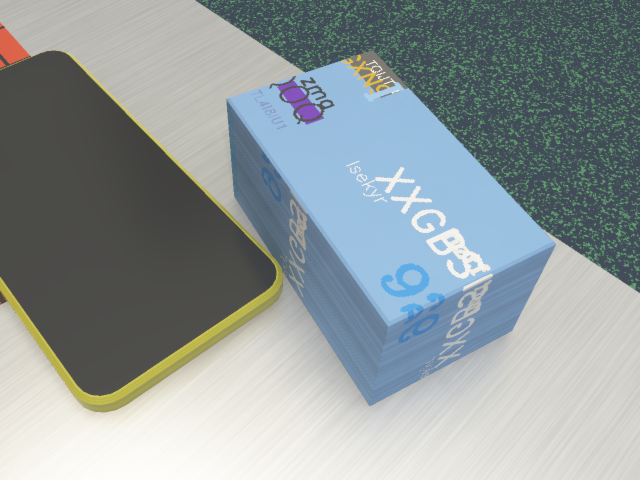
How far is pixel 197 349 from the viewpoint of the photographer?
0.21 meters

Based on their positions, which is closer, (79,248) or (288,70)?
(79,248)

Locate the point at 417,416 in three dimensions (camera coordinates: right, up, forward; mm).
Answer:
(28, -51, 205)

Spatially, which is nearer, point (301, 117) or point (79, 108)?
point (301, 117)

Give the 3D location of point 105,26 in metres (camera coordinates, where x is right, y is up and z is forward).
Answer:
(-0.094, 0.094, 0.309)

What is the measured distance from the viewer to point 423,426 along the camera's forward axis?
20.3 cm

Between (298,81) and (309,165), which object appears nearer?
(309,165)

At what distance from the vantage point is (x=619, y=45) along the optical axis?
143.3 centimetres

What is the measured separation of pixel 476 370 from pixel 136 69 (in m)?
0.18

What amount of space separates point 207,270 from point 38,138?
0.284 ft

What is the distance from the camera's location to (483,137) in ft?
4.11

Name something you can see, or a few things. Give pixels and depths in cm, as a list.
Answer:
- phone [113, 239]: 22.8 cm

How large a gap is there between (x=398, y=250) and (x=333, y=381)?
5.1 cm

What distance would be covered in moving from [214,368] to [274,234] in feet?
0.15

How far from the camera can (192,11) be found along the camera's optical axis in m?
0.32

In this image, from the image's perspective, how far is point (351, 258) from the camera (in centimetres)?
18.0

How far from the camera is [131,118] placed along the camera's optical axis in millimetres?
263

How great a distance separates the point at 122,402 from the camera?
0.20 meters
